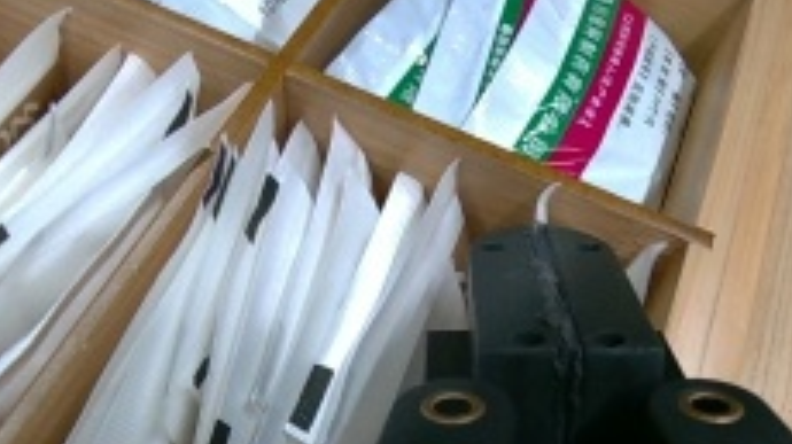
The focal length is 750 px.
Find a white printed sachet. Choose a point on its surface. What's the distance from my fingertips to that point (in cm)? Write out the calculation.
Where the fingertips would meet: pixel (550, 352), depth ≈ 11.2 cm
White printed sachet: pixel (587, 98), depth ≈ 14.0 cm
Ahead = object depth - fingertip depth = 14.0 - 11.2 = 2.8 cm
Right of the fingertips ≈ 1.0 cm
Down from the fingertips ≈ -4.6 cm
Total distance = √(ahead² + right² + down²) = √(2.8² + 1.0² + (-4.6)²) = 5.5 cm
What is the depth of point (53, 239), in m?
0.096
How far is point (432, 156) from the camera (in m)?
0.115
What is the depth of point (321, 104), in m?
0.113
